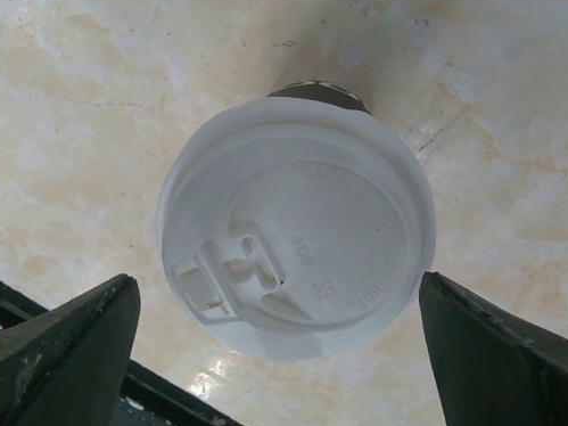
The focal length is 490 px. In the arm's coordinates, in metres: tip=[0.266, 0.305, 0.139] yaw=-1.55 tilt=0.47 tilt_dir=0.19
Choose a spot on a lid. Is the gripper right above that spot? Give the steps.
Lid: at (296, 211)
Going straight down, the gripper lands at: (279, 279)
Gap right in the picture ~ 0.004 m
Gap up in the picture ~ 0.023 m
Picture right, in the arm's axes = (cos(yaw), sin(yaw)) = (cos(-1.55), sin(-1.55)) = (0.021, -1.000)
Picture up, in the arm's axes = (-sin(yaw), cos(yaw)) = (1.000, 0.021)
Move = gap right * picture right + gap up * picture up = 0.004 * (0.021, -1.000) + 0.023 * (1.000, 0.021) = (0.023, -0.004) m
Target = tip + move = (0.266, 0.305) + (0.023, -0.004) = (0.289, 0.301) m
Distance to move = sqrt(0.023**2 + (-0.004)**2) = 0.023 m
Lined up (within 0.02 m)? 0.023 >= 0.02, so no
